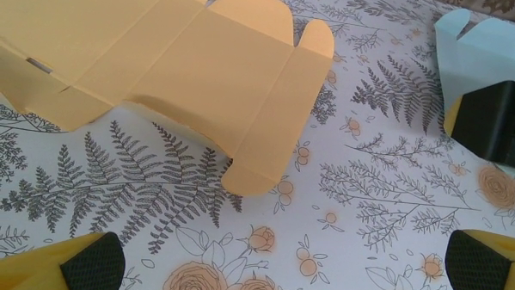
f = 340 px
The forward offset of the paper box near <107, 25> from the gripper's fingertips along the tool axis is 237 mm.
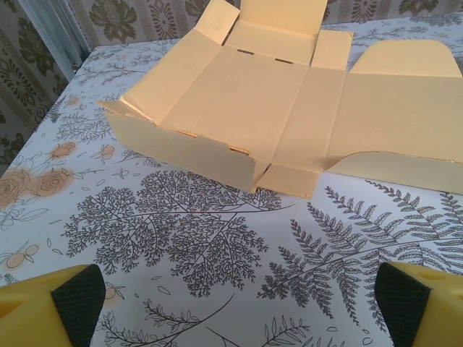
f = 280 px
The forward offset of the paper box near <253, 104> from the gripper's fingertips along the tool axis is 196 mm.
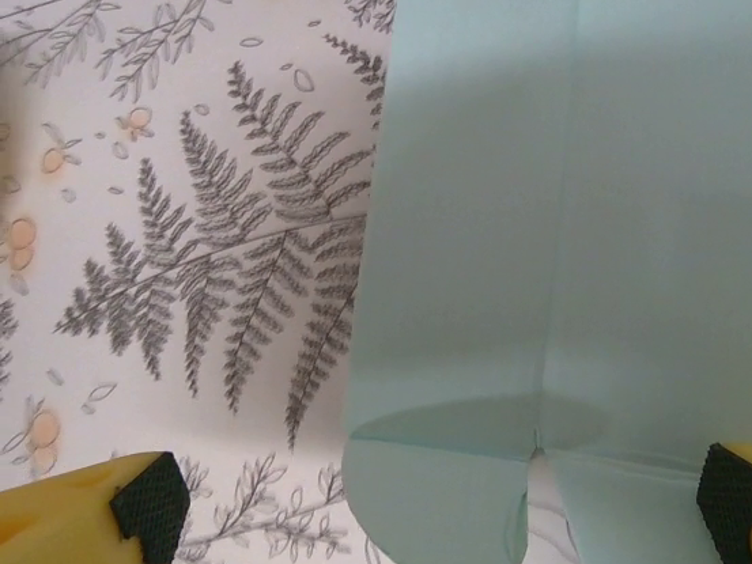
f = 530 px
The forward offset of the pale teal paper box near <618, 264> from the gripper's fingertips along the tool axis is 29 mm.
